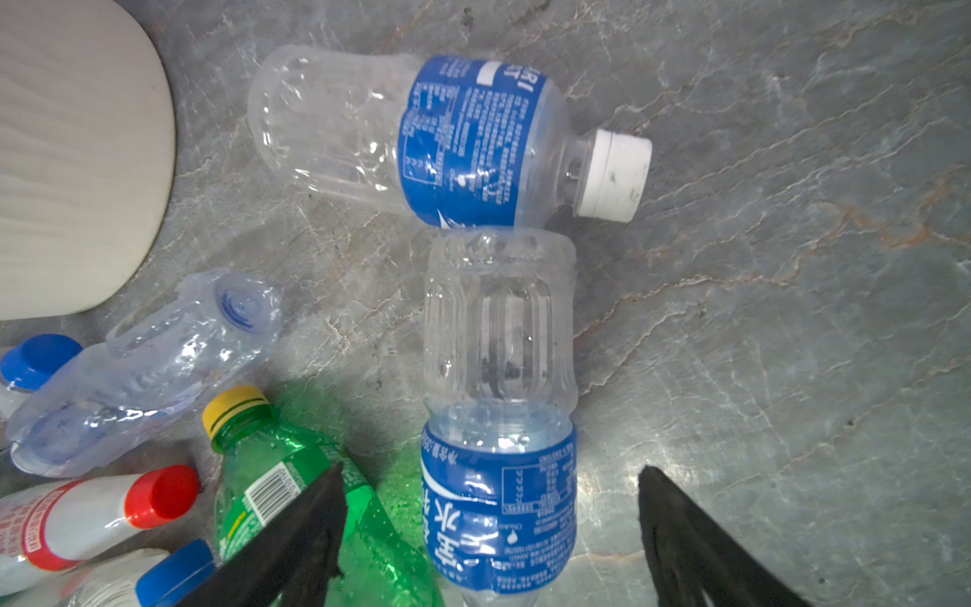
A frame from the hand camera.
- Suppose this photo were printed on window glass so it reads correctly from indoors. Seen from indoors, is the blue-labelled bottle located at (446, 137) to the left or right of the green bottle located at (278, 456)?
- right
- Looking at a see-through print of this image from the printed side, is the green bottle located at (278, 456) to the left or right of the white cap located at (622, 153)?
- left
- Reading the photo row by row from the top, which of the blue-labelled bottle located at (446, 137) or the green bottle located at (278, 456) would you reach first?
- the blue-labelled bottle
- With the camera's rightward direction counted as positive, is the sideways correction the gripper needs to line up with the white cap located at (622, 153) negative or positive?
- positive
